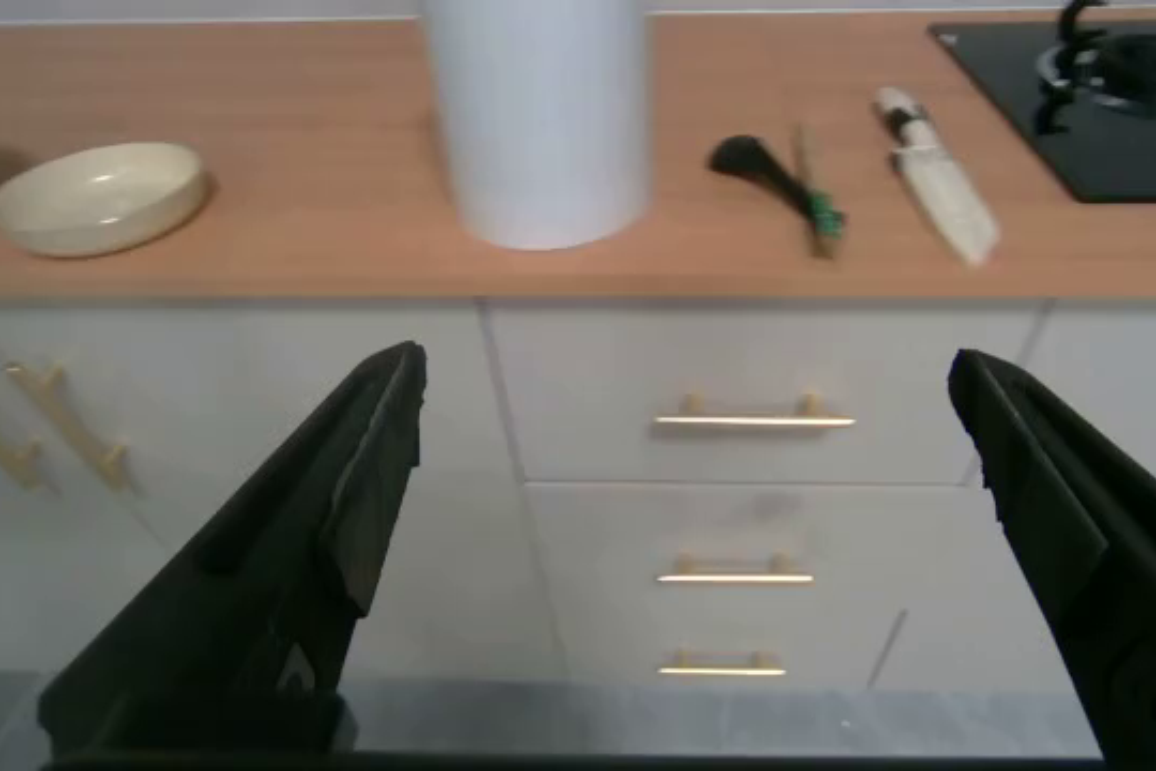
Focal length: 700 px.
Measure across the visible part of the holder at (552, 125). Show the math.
Physical span ≈ 11.9 cm
Opposite edges: (442, 125), (649, 125)
Span in pixels = 649 − 442 = 207 px
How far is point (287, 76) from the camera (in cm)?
64.3
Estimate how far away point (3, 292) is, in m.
0.42
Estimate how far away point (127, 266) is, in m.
0.41
